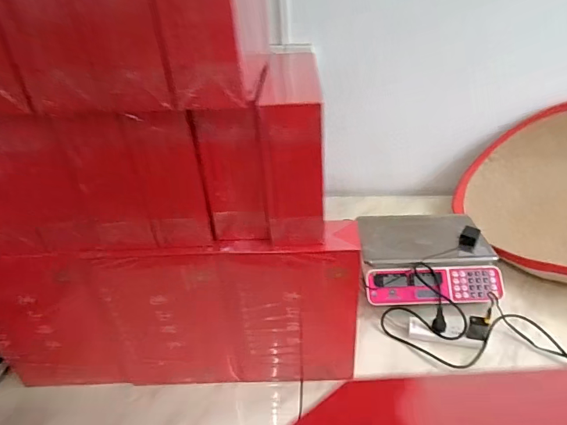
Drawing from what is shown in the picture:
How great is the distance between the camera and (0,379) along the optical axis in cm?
87.3

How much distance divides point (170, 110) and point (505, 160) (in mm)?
1193

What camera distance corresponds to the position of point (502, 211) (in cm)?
128.2

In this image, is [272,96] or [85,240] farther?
[272,96]

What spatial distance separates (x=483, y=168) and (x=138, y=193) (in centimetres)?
113.8

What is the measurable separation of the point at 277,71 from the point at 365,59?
3.664ft

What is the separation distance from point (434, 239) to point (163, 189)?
80.6cm

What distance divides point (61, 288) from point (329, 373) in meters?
0.58

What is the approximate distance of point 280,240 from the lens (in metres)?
0.65

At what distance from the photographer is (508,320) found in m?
0.90

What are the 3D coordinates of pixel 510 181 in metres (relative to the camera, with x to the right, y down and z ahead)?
(0.786, -0.106, 1.288)

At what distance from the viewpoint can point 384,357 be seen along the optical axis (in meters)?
0.87

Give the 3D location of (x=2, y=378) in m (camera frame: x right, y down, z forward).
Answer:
(-0.602, 0.358, 0.878)

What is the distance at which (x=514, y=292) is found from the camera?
0.98 m

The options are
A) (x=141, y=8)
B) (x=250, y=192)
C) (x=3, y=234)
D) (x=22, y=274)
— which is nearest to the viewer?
(x=141, y=8)

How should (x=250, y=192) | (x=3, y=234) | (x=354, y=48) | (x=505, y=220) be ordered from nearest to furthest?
(x=250, y=192) → (x=3, y=234) → (x=505, y=220) → (x=354, y=48)

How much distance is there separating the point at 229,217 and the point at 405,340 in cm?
53.1

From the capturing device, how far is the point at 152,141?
576 mm

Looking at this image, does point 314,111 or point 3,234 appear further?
point 3,234

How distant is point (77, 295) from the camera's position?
0.83m

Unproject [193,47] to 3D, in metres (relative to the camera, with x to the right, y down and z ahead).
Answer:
(-0.110, -0.203, 0.495)

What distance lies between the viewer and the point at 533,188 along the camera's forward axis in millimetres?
1282

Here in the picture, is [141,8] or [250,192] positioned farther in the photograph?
[250,192]
